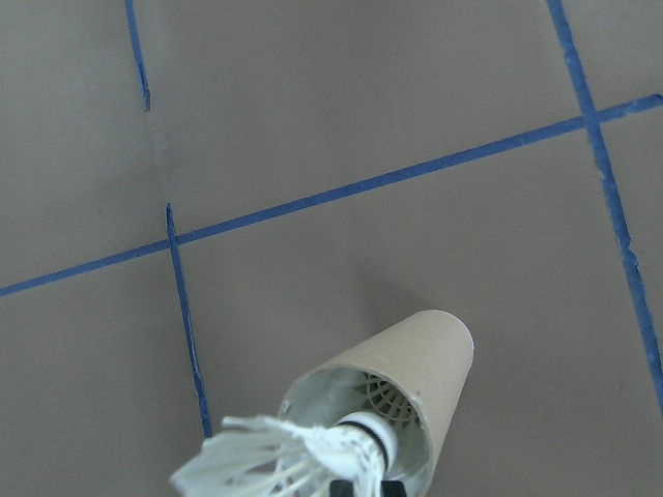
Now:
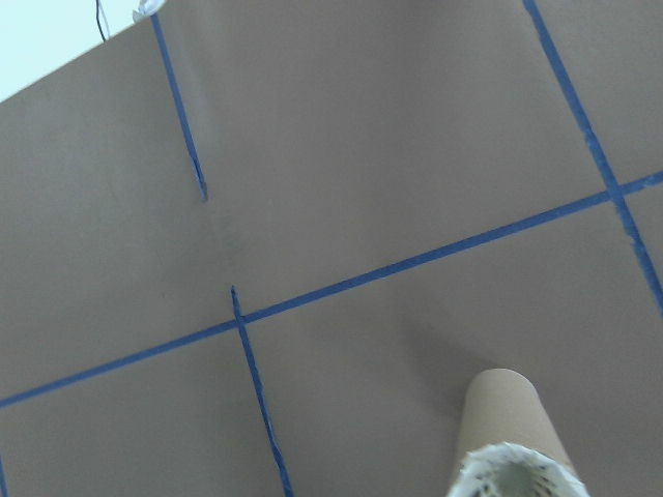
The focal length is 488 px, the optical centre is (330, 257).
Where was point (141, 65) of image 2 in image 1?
out of view
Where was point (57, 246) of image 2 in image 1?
out of view
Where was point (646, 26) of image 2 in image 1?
out of view
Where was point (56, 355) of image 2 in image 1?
out of view
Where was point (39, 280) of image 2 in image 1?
out of view
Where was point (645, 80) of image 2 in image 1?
out of view
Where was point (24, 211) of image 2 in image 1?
out of view
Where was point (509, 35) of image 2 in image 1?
out of view
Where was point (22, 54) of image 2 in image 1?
out of view
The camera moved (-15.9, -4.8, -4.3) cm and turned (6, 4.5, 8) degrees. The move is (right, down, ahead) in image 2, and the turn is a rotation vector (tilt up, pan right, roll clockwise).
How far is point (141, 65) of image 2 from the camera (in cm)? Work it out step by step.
Same point in image 1: out of view, so can't triangulate
Estimated depth ≈ 55.9 cm
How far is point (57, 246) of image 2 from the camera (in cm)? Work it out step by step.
Same point in image 1: out of view, so can't triangulate
Estimated depth ≈ 57.7 cm
